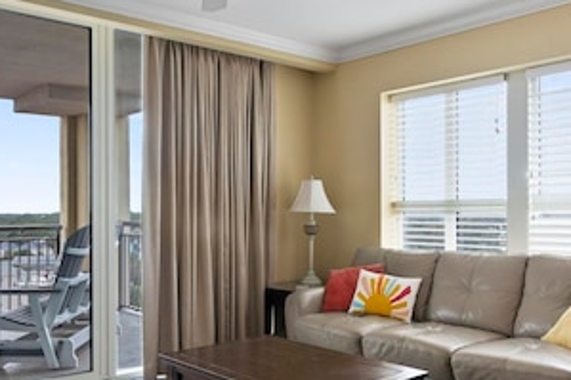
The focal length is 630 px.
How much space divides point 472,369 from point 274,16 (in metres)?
2.69

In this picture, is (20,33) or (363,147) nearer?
(20,33)

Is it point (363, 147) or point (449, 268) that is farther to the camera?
point (363, 147)

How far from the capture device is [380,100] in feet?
16.6

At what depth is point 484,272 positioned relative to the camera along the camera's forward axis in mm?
4015

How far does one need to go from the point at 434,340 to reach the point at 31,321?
253cm

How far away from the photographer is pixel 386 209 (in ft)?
16.5

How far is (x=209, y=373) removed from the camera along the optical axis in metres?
2.68

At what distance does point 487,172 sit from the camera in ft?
14.6

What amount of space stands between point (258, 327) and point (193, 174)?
1.29 metres

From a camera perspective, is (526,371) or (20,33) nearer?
(526,371)

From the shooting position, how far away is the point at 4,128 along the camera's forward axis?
3916mm

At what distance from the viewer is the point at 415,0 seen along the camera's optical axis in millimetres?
4187

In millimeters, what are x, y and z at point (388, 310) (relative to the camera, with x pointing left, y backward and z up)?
(-675, -4079, -794)

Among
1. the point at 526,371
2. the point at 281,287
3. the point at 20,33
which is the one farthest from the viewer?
the point at 281,287

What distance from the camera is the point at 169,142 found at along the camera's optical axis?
14.8 ft

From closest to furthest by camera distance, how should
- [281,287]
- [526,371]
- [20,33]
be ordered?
[526,371] → [20,33] → [281,287]

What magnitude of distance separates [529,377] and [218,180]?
2.66 meters

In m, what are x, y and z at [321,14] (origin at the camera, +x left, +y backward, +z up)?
(-0.25, -4.45, 1.17)

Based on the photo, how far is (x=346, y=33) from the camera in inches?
194

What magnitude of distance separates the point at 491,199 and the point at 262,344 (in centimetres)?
211

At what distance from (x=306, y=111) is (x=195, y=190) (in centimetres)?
144

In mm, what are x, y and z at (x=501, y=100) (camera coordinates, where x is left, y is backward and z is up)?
(-1465, -4397, 594)
